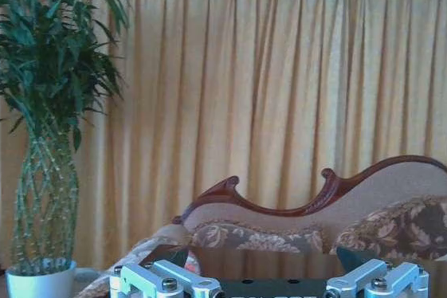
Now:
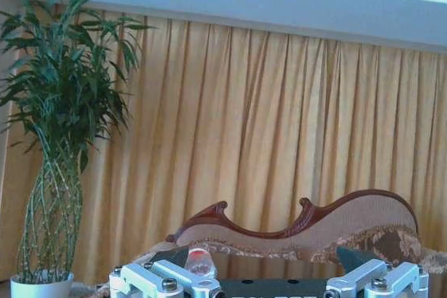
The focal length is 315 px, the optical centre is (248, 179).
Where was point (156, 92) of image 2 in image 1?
[154, 56]
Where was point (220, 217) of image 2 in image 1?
[231, 195]
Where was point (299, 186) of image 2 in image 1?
[320, 155]
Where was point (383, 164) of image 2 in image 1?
[416, 126]
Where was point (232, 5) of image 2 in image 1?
out of view
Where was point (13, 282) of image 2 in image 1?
[9, 275]
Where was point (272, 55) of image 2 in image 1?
[284, 5]
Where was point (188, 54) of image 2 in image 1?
[187, 10]
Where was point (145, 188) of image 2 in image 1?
[150, 165]
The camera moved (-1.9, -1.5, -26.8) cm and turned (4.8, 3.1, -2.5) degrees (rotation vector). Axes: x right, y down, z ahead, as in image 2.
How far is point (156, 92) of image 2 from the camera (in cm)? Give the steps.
In image 1: (154, 56)
Lens distortion: small
Corrected for the turn = (154, 56) rotated by (-4.8, -3.1, 2.5) degrees = (143, 79)
Parallax in x = 143 − 156 = -13 px
Pixels from centre = 143 − 248 = -105 px
Depth = (focal length × move right − pixels from centre × move ahead) / parallax = (315 × (-1.9) − (-105) × (-26.8)) / (-13) = (-598.5 − 2814) / (-13) = -3412.5 / (-13) = 262.5 cm
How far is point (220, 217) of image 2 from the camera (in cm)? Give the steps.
In image 1: (231, 195)
Lens distortion: small
Corrected for the turn = (231, 195) rotated by (-4.8, -3.1, 2.5) degrees = (212, 221)
Parallax in x = 212 − 220 = -8 px, too small to triangulate
Depth by eye ≈ 210.2 cm
